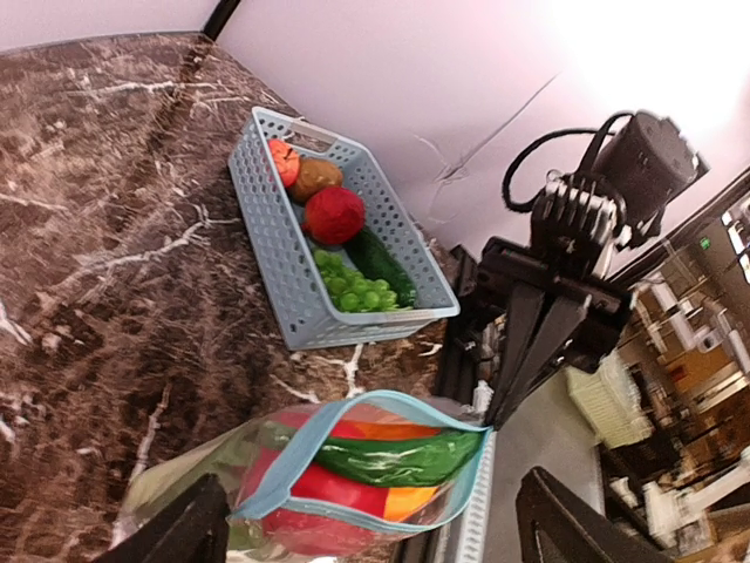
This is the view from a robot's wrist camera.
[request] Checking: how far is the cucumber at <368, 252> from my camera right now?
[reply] about 51.3 cm
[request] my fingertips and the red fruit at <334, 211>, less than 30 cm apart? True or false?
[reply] false
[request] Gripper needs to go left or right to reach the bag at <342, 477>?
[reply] left
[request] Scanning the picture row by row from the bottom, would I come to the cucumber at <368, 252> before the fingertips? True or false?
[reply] false
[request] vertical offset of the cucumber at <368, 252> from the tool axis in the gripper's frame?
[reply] down 8.6 cm
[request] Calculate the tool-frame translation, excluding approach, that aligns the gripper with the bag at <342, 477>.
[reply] left 1.0 cm / down 3.0 cm
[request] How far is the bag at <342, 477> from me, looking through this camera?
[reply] about 13.1 cm
